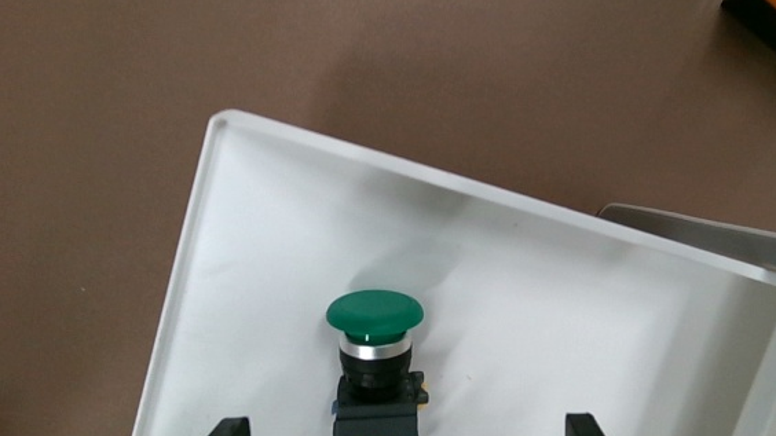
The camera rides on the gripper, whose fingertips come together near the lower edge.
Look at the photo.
How far in front of the tool tip does the green button sit along the gripper's axis, ignoring sideways offset, in millimetres? Answer in a sentence.
The green button is 51 millimeters ahead.
To center the gripper on the green button, go left or right? Answer in a sentence.
I'd say left.
From the wrist camera's point of view, how high or low is the green button relative to the gripper's aim, in millimetres? Answer in a sentence.
Move 20 millimeters up.
